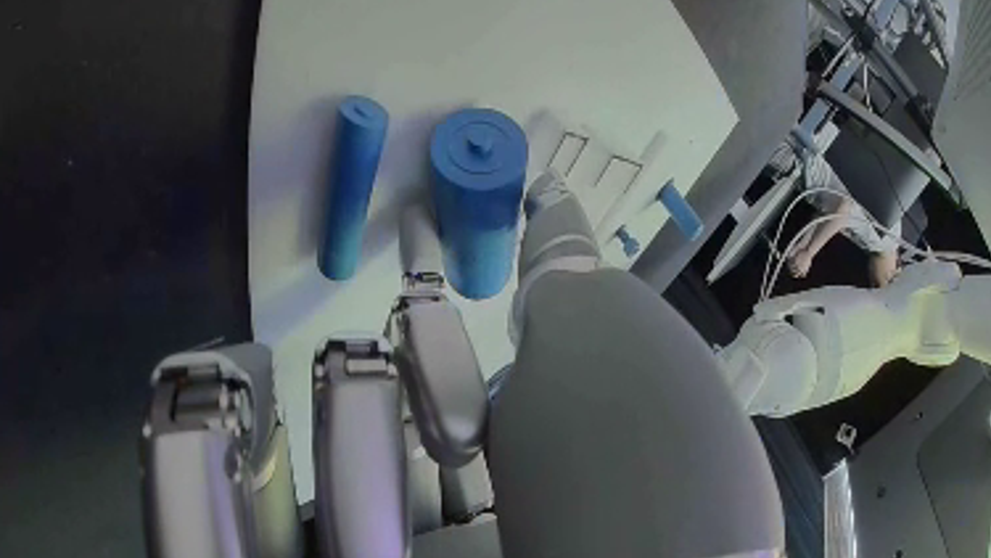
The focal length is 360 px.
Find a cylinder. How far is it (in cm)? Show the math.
Pixel: (477, 154)
Edge pixels: (434, 203), (519, 203)
Size in pixels = 519 - 434 = 85 px
Actual size ≈ 2.8 cm
Depth = focal length × actual size / size in pixels = 360 × 2.8 / 85 = 11.9 cm
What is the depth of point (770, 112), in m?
0.35
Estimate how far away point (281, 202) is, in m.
0.10
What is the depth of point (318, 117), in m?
0.09
